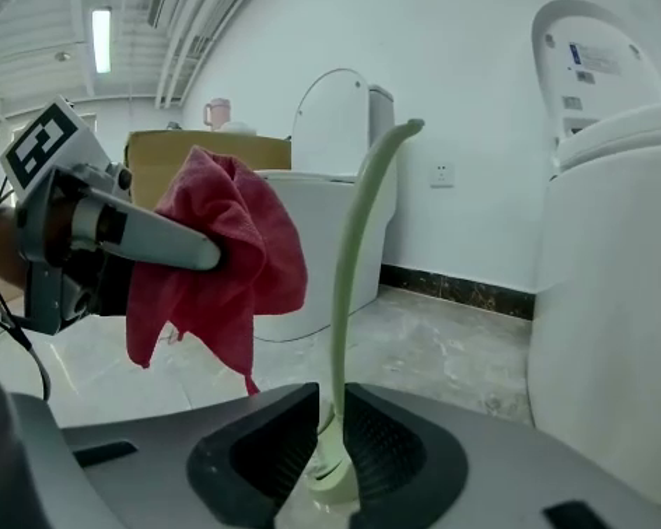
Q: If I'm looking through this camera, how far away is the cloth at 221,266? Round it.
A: roughly 14 centimetres
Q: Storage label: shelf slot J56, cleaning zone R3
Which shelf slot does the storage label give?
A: The label gives shelf slot J56.
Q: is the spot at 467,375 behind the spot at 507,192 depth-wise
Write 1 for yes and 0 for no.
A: 0
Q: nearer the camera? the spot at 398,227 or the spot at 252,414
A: the spot at 252,414
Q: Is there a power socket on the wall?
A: Yes, there is a white socket on the wall.
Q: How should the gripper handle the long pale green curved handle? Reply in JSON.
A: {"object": "long pale green curved handle", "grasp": "close the jaws around the straight part of the shaft", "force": "firm enough to stop it slipping, without bending it", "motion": "lift slowly straight up and keep it clear of nearby objects"}
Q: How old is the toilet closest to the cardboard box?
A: The photo can't show how old that toilet is.
